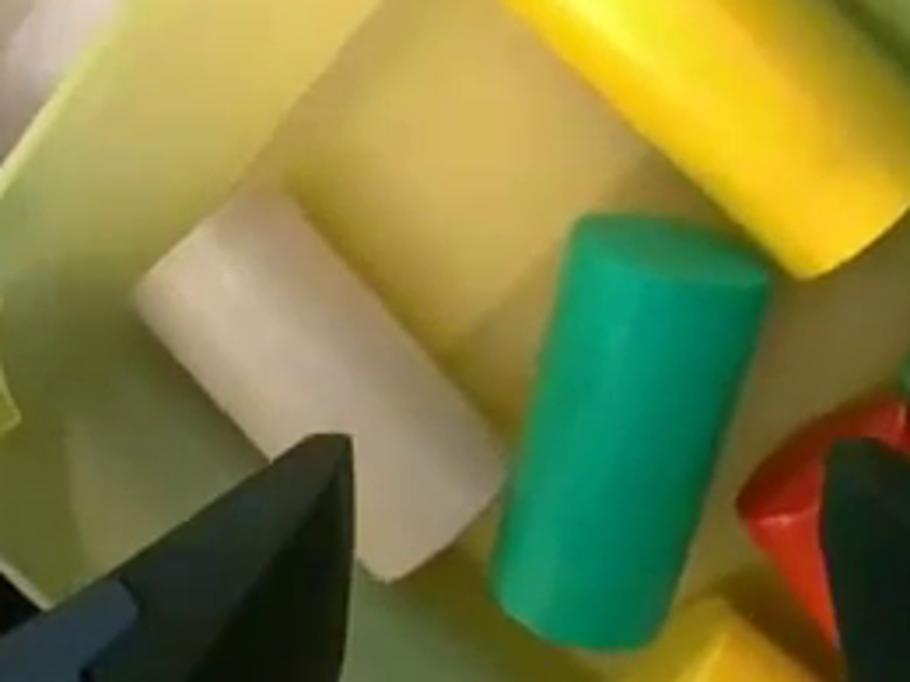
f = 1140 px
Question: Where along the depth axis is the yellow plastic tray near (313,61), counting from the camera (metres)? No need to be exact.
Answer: Around 0.18 m.

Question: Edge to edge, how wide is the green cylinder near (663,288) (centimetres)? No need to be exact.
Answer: Around 3 cm.

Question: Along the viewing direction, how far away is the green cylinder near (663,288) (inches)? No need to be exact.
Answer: Around 6 in.

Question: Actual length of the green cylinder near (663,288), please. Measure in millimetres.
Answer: Around 65 mm.

